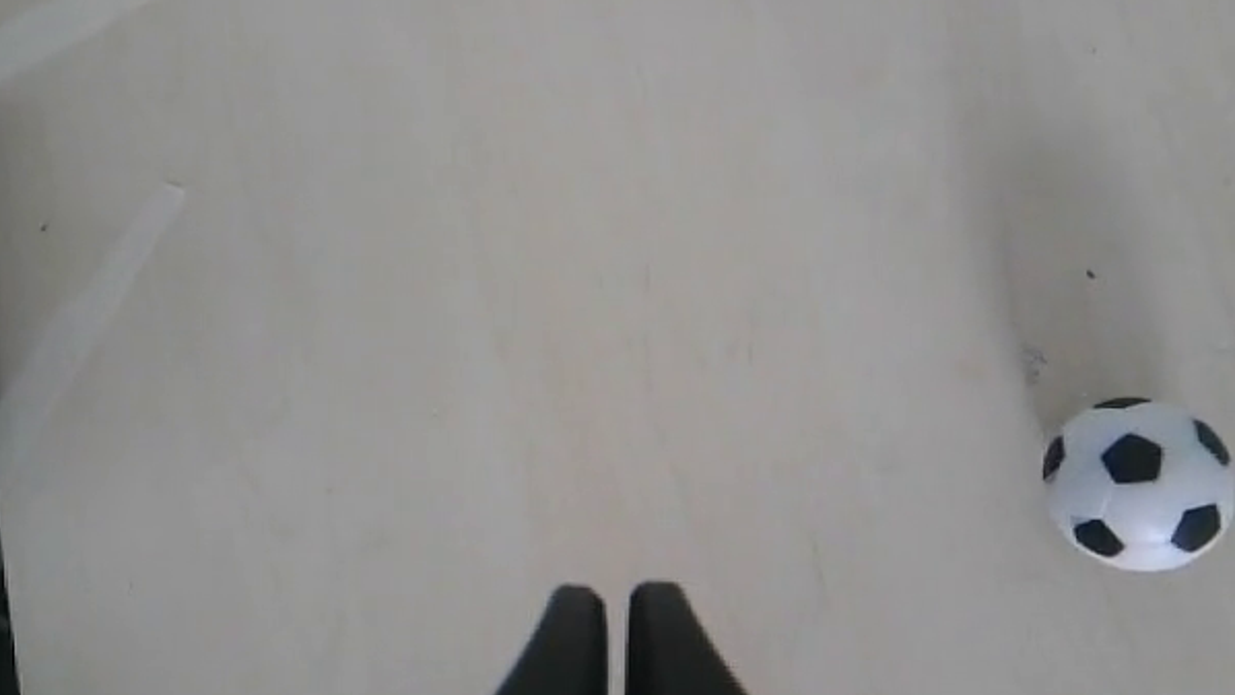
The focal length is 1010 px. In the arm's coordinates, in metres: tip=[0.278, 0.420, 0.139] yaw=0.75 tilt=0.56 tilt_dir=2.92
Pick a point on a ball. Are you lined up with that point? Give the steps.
Ball: at (1135, 471)
Spot straight below the gripper: (790, 573)
Error right in the image ~ 0.070 m
Error up in the image ~ 0.025 m
Image right, in the arm's axes = (cos(yaw), sin(yaw)) = (cos(0.75), sin(0.75)) = (0.732, 0.682)
Image up, in the arm's axes = (-sin(yaw), cos(yaw)) = (-0.682, 0.732)
Move = error right * image right + error up * image up = 0.070 * (0.732, 0.682) + 0.025 * (-0.682, 0.732) = (0.034, 0.066) m
Goal = tip + move = (0.278, 0.420) + (0.034, 0.066) = (0.312, 0.486) m
Length of the move = sqrt(0.034**2 + 0.066**2) = 0.074 m
Lined up (within 0.02 m)? 0.074 >= 0.02, so no
